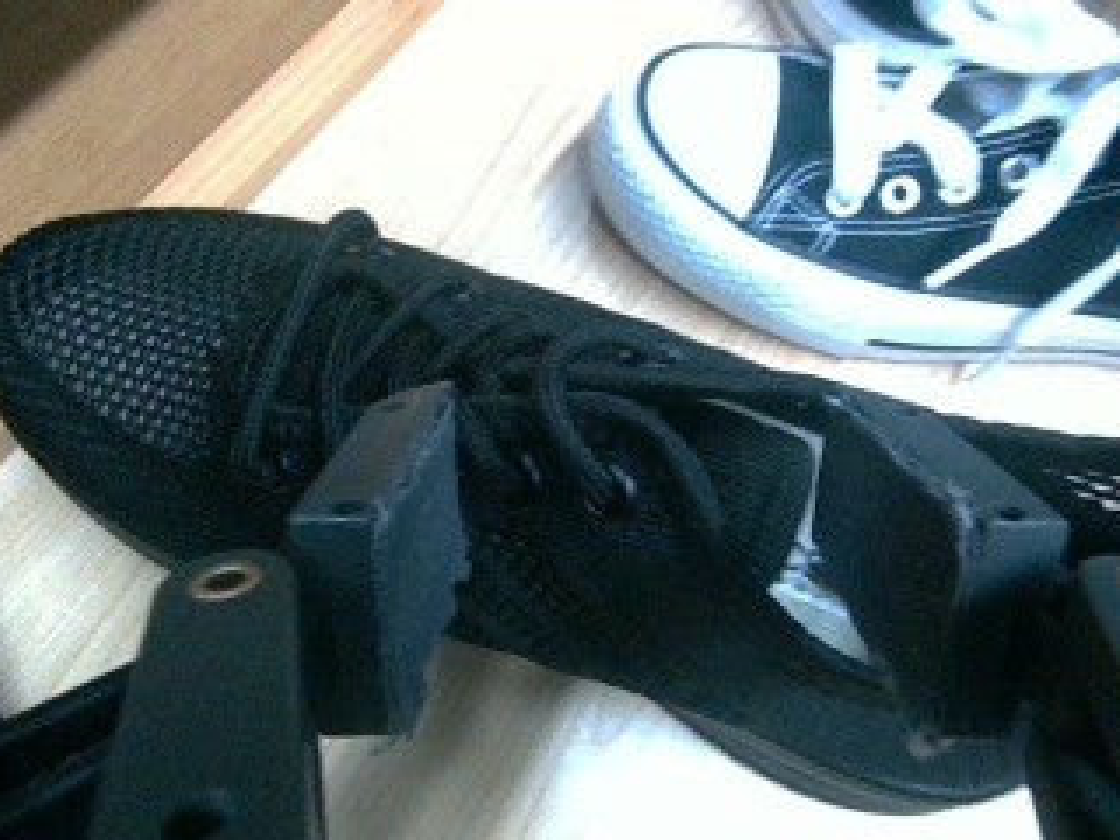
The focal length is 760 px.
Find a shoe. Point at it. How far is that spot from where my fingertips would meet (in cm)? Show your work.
Where the fingertips would meet: at (635, 470), depth ~ 11.4 cm
Shoe: at (932, 215), depth ~ 21.3 cm
Ahead = object depth - fingertip depth = 21.3 - 11.4 = 9.9 cm
Right of the fingertips ~ 9.2 cm
Down from the fingertips ~ -6.5 cm
Total distance = sqrt(ahead**2 + right**2 + down**2) = sqrt(9.9**2 + 9.2**2 + (-6.5)**2) = 15.0 cm
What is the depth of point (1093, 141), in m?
0.193
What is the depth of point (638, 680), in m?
0.140
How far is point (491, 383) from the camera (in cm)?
12.8
